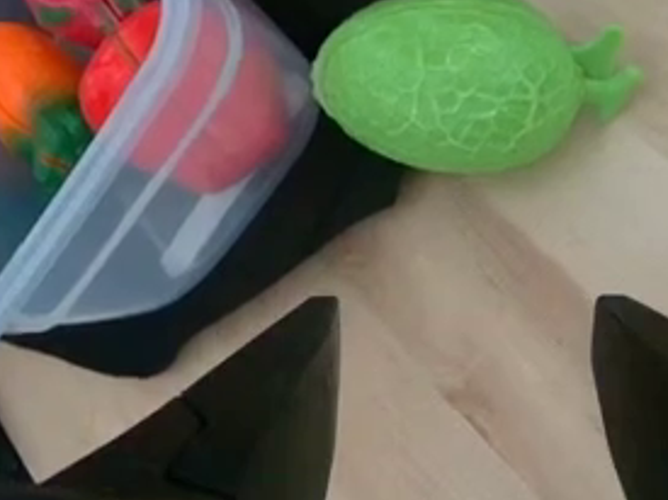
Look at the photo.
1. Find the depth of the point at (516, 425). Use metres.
approx. 0.217 meters
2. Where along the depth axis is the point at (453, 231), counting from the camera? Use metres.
approx. 0.231 meters
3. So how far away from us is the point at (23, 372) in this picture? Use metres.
approx. 0.325 meters
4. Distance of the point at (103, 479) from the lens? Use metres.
approx. 0.061 meters
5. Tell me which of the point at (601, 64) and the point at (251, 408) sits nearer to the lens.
the point at (251, 408)
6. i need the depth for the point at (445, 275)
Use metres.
approx. 0.231 meters
